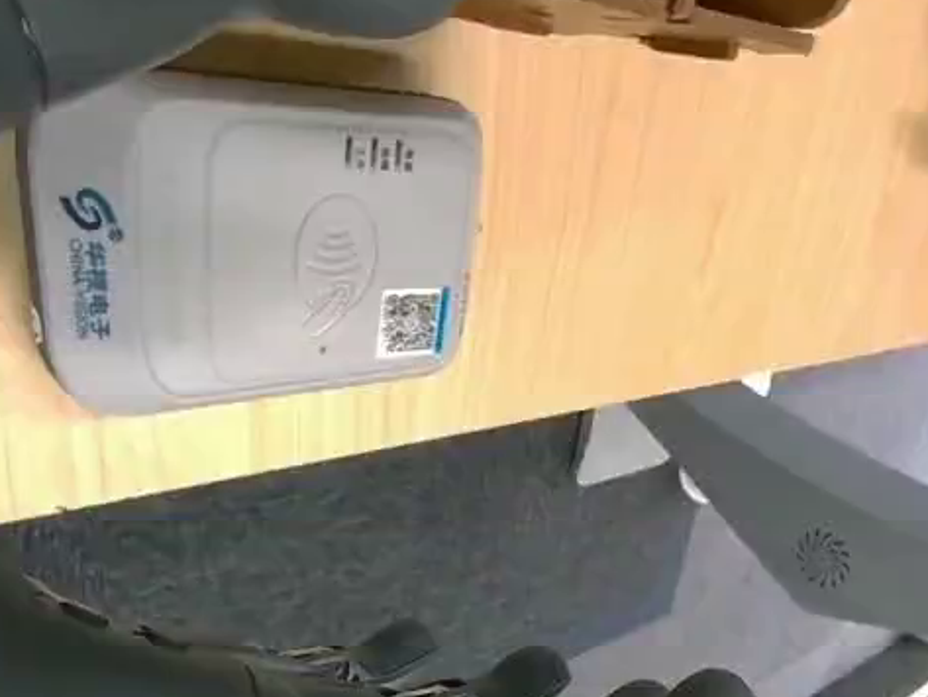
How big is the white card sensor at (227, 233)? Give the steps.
Physical size ≈ 13.0 cm
Edges: (29, 259), (477, 201)
Apparent size = √((477 − 29)² + (259 − 201)²) = 452 px
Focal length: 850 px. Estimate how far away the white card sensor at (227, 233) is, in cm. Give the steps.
Distance = focal length × physical size ÷ apparent size = 850 × 13.0 ÷ 452 = 24.4 cm
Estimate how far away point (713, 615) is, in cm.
231.6
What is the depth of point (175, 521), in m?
1.13
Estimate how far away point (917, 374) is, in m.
2.52
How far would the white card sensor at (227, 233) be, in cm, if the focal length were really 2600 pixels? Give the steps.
Distance = focal length × physical size ÷ apparent size = 2600 × 13.0 ÷ 452 = 74.8 cm
